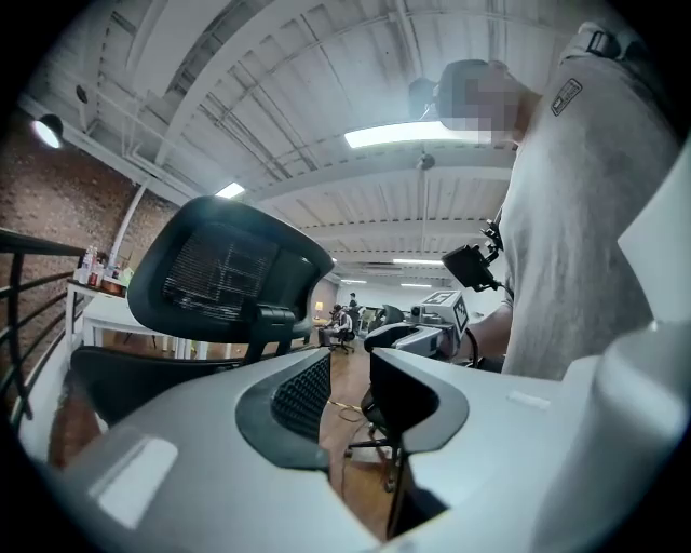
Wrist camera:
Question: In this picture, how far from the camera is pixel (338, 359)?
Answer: 10.1 feet

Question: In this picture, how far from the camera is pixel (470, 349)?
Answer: 0.8 feet

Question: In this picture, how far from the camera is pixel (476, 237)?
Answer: 8.7 feet

